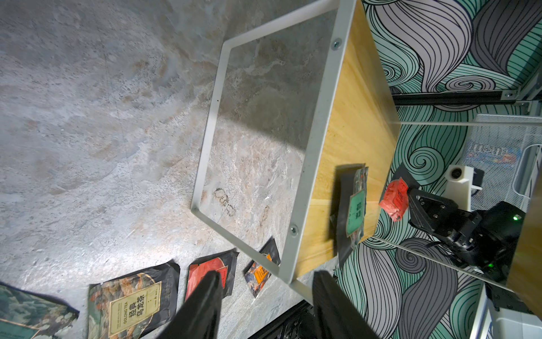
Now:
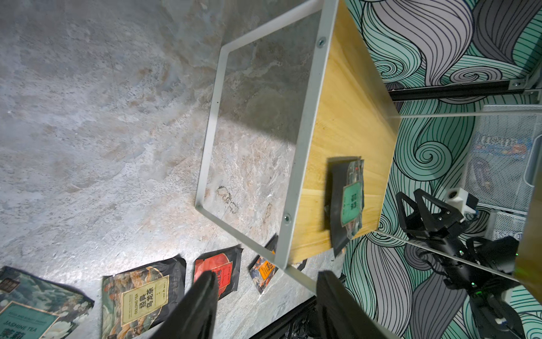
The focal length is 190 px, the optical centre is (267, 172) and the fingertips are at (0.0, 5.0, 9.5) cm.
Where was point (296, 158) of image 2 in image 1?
[306, 166]
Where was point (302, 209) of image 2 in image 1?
[309, 220]
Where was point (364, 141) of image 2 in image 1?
[369, 147]
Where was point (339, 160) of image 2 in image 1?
[346, 168]
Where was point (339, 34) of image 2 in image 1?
[354, 37]
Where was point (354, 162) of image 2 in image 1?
[360, 169]
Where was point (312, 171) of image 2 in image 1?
[321, 181]
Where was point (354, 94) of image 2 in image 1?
[363, 100]
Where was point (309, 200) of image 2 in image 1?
[317, 210]
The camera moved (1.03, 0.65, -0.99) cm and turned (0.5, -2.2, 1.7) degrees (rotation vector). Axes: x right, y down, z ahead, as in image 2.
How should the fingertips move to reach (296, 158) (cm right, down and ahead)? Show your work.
In image 1: (306, 166)
Lens distortion: small
With the camera's turn undone = (306, 166) rotated by (-0.5, 2.2, -1.7) degrees = (313, 166)
Parallax in x = 313 - 296 = 17 px
Pixels from centre = 313 - 267 = 46 px
Depth = (focal length * move right - pixels from centre * move ahead) / parallax = (190 * 1.03 - 46 * (-0.99)) / 17 = (195.7 - (-45.54)) / 17 = 241.24 / 17 = 14.2 cm
Right of the camera = (x - centre x) * depth / focal length = (296 - 267) * 14.2 / 190 = 2.2 cm
Down from the camera = (y - centre y) * depth / focal length = (158 - 172) * 14.2 / 190 = -1.0 cm
Offset = (right, down, depth) - fingertips = (2.2, -1.0, 14.2) - (0.0, 5.0, 9.5) = (2.2, -6.0, 4.7) cm
Between the fingers? no
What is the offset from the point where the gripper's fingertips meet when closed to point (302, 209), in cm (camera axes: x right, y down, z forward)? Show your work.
In image 1: (309, 220)
Lens distortion: small
With the camera's turn undone = (309, 220) rotated by (-0.5, 2.2, -1.7) degrees = (318, 221)
Parallax in x = 318 - 302 = 16 px
Pixels from centre = 318 - 267 = 51 px
Depth = (focal length * move right - pixels from centre * move ahead) / parallax = (190 * 1.03 - 51 * (-0.99)) / 16 = (195.7 - (-50.49)) / 16 = 246.19 / 16 = 15.4 cm
Right of the camera: about 2.8 cm
Down from the camera: about 2.8 cm
Offset = (right, down, depth) - fingertips = (2.8, 2.8, 15.4) - (0.0, 5.0, 9.5) = (2.8, -2.2, 5.9) cm
Between the fingers? no
